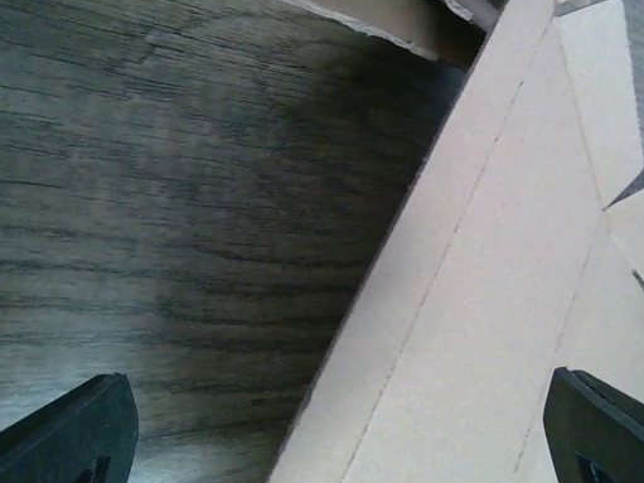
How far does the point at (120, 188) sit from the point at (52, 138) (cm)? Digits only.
2.0
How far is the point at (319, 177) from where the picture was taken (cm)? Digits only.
16.7
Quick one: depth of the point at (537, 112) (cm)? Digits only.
17.5
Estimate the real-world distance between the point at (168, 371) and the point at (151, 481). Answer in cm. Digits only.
3.0
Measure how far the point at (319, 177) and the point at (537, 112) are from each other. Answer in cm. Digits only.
8.4
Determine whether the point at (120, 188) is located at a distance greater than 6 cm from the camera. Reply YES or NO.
YES
